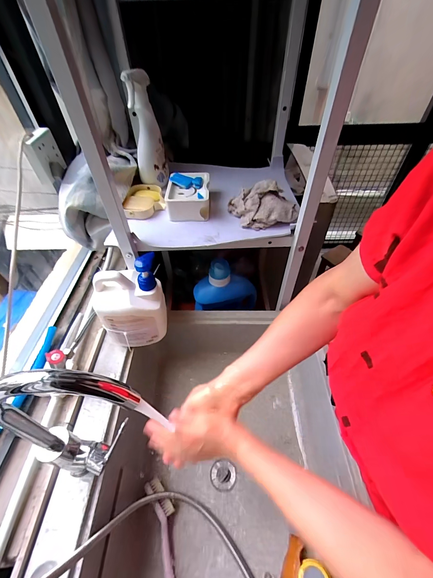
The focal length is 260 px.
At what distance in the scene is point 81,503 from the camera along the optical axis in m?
0.436

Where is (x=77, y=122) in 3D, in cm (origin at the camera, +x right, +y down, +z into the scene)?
(-19.9, -23.7, 37.0)

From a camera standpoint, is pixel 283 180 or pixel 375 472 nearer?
pixel 375 472

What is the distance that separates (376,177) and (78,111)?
1.896 metres

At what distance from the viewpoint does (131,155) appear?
669 mm

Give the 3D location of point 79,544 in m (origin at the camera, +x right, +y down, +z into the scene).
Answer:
(-0.215, 0.400, 0.406)

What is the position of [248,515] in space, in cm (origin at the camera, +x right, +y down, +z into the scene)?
(7.2, 50.8, 58.3)

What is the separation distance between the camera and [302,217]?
1.765ft

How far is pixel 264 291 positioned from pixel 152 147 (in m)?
0.662

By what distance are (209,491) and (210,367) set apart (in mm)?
301

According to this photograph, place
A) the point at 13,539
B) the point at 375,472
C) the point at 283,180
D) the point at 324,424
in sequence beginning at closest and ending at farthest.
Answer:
the point at 375,472 < the point at 13,539 < the point at 324,424 < the point at 283,180

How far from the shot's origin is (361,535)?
0.266m

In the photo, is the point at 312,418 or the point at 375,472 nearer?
the point at 375,472

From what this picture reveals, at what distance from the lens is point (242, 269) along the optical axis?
920 mm

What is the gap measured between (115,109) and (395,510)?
2.774 ft

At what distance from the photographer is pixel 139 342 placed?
0.608m

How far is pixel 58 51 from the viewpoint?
31.0cm

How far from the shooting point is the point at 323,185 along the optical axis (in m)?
0.481

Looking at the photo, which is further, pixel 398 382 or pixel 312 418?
pixel 312 418

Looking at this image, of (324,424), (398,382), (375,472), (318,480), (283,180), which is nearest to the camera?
(398,382)

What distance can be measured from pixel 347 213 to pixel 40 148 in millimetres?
1928

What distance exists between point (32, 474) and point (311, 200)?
71.6cm

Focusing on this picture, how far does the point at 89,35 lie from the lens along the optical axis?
1.625 ft
